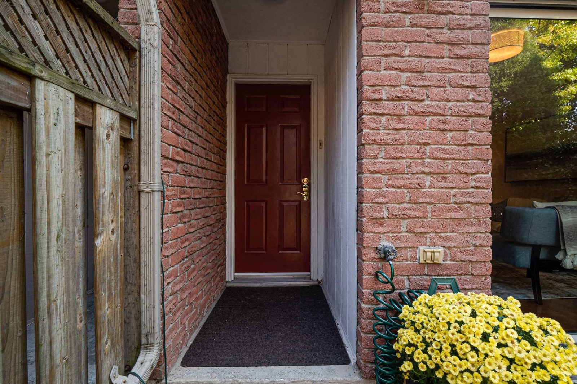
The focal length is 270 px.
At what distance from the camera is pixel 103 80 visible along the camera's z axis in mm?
1104

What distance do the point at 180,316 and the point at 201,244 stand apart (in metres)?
0.55

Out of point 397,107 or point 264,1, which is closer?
point 397,107

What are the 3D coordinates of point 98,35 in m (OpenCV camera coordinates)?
(-0.77, -0.63, 1.08)

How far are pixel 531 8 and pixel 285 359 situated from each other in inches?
106

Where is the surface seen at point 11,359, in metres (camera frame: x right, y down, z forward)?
(-0.79, 0.48, 0.76)

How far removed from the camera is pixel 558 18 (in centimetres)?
179

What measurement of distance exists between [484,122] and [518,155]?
66.1 inches

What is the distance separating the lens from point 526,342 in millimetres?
950

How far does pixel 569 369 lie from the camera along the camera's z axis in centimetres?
92

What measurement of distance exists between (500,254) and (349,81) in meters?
1.70

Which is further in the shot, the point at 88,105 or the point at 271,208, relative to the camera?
the point at 271,208

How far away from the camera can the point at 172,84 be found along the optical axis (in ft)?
5.00

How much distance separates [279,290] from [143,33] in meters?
2.28

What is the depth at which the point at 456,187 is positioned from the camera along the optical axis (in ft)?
4.74

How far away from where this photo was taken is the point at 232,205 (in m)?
2.91

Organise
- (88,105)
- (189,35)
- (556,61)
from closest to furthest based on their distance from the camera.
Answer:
(88,105), (189,35), (556,61)

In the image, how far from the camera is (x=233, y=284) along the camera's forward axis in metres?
2.80

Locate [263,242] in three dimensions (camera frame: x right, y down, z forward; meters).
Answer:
(-0.28, 0.56, 2.99)

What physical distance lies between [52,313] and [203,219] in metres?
1.27

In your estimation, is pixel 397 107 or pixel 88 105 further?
pixel 397 107

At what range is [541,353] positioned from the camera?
3.06 ft

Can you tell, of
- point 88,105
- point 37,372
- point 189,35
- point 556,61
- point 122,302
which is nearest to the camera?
point 37,372
